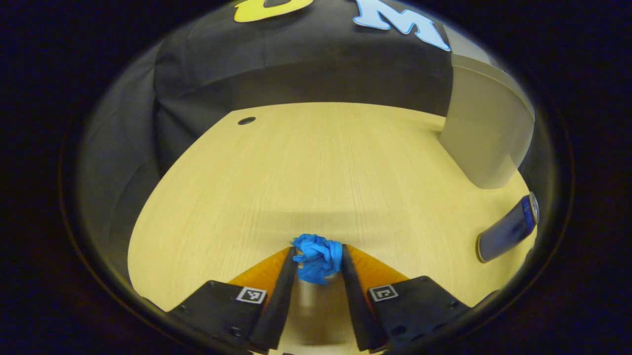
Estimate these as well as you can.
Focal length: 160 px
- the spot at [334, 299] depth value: 9.6 centimeters
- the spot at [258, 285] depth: 6.5 centimeters
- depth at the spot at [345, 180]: 19.7 centimeters
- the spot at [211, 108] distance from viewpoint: 42.3 centimeters
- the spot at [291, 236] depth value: 14.7 centimeters
